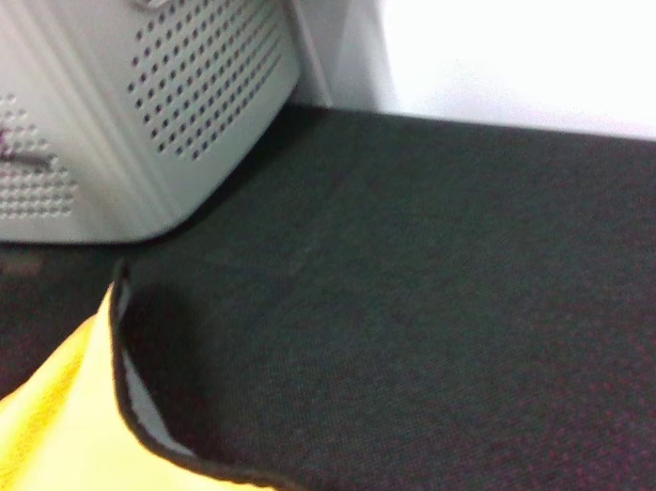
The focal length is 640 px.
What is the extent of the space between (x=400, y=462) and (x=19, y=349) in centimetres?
25.9

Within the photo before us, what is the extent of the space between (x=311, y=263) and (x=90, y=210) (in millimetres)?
154

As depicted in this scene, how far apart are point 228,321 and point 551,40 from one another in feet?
0.882

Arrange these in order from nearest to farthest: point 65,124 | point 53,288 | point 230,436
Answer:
point 230,436
point 65,124
point 53,288

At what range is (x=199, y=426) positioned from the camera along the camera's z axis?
0.310 m

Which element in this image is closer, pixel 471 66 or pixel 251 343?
pixel 251 343

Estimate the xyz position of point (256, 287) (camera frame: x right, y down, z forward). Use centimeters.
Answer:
(-4.1, 2.4, 37.4)

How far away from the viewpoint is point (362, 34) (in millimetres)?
503

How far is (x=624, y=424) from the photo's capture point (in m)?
0.254

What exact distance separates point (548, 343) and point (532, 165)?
136 millimetres

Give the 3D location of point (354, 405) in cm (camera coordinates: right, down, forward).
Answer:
(1.2, 7.2, 29.3)

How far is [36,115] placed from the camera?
0.374 m

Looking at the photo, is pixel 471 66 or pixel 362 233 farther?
pixel 471 66

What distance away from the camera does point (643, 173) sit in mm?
359

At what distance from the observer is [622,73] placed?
1.313 ft

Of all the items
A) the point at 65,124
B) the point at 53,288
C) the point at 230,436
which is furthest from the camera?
the point at 53,288

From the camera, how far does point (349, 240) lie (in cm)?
38.1

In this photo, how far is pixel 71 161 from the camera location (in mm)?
393

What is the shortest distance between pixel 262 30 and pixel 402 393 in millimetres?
303

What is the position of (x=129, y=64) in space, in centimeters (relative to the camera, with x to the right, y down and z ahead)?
(-11.4, -10.5, 37.8)

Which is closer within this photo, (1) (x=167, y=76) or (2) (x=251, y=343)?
(2) (x=251, y=343)

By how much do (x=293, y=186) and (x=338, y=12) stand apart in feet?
0.509

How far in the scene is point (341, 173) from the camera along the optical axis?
17.19 inches
